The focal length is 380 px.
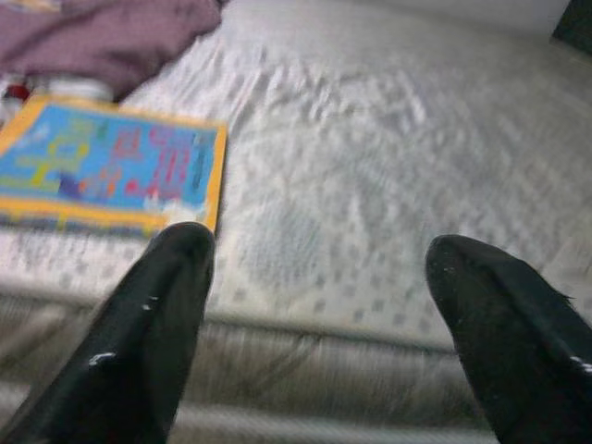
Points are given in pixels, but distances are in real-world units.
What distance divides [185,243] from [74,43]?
0.51 meters

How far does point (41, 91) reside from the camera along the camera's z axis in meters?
0.37

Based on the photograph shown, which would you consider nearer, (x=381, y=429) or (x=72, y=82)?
(x=381, y=429)

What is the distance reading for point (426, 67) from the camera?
2.558 ft

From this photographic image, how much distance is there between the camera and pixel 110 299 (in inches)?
2.59

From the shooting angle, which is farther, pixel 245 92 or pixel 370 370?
pixel 245 92

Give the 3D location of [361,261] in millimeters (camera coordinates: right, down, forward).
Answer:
(50, 31, 297)

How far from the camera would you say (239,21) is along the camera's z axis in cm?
78.0

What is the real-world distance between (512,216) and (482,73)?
0.57 m

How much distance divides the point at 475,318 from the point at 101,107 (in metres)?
0.40

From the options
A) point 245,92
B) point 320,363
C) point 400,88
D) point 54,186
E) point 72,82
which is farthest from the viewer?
point 400,88

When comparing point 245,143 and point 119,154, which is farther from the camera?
point 245,143

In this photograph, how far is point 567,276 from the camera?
32.8cm

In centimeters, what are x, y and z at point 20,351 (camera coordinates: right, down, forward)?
(-16.9, 7.8, 23.0)

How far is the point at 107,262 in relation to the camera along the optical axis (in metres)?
0.26

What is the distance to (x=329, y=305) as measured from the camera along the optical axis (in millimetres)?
260

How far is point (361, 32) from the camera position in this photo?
35.96 inches

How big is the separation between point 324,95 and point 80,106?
32.1cm

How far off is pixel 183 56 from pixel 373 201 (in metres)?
0.39

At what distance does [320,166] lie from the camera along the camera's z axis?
39.8 cm

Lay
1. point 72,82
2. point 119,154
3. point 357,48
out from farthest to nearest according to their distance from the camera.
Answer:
1. point 357,48
2. point 72,82
3. point 119,154

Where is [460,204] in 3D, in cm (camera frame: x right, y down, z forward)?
(16.7, -1.8, 38.7)

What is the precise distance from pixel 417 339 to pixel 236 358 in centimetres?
12.0
